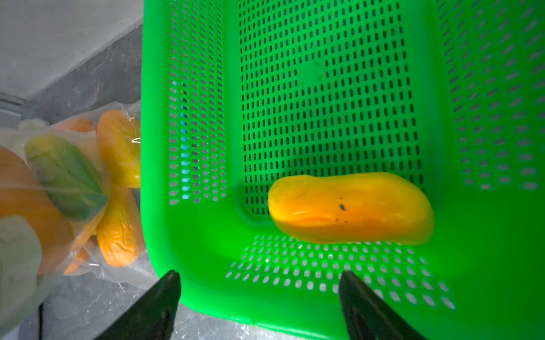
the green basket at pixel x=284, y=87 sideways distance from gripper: 2.3 cm to the right
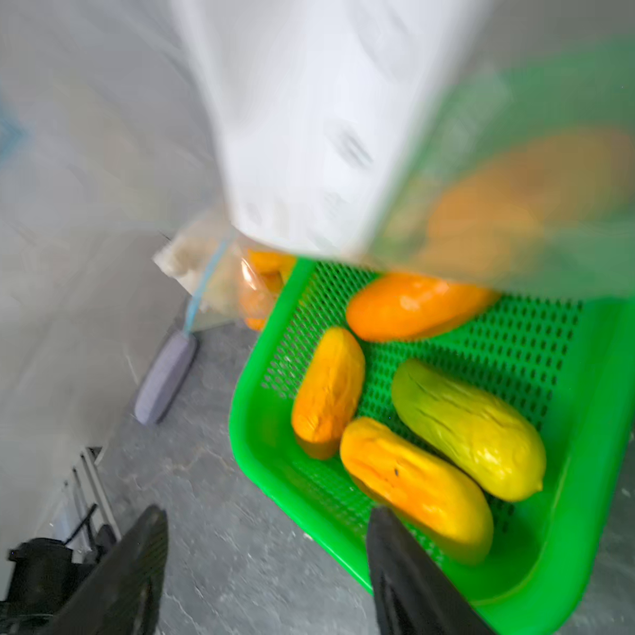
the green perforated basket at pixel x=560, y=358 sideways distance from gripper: 21.0 cm to the right
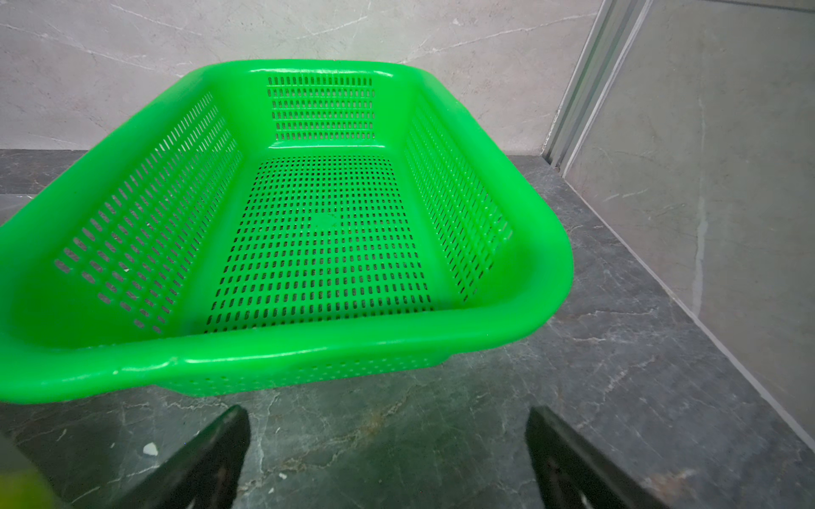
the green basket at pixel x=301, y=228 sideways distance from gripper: 8.8 cm to the left
